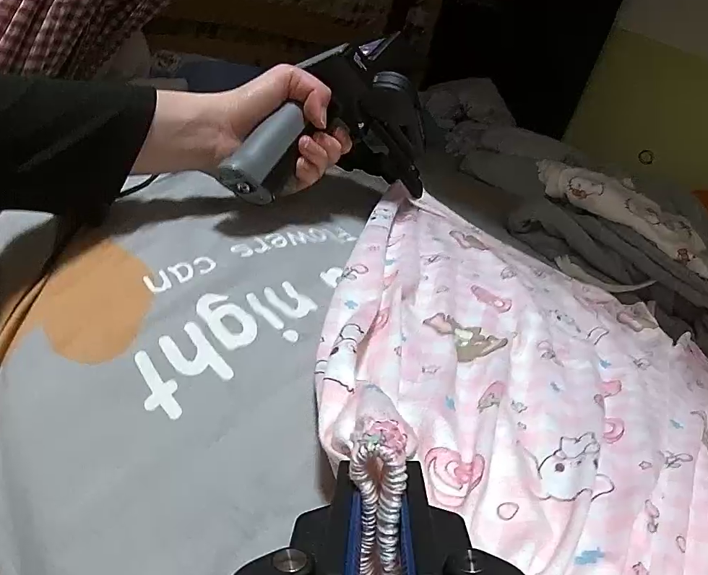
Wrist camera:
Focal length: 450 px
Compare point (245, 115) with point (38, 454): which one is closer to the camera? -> Should be point (38, 454).
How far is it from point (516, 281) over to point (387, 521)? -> They're about 24.6 cm apart.
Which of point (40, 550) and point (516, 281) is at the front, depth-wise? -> The nearer one is point (40, 550).
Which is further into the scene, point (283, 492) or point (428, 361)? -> Point (428, 361), it's more distant.
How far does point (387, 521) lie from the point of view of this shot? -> Point (387, 521) sits about 10.2 cm away.
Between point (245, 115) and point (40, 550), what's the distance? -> It comes to 27.0 cm.
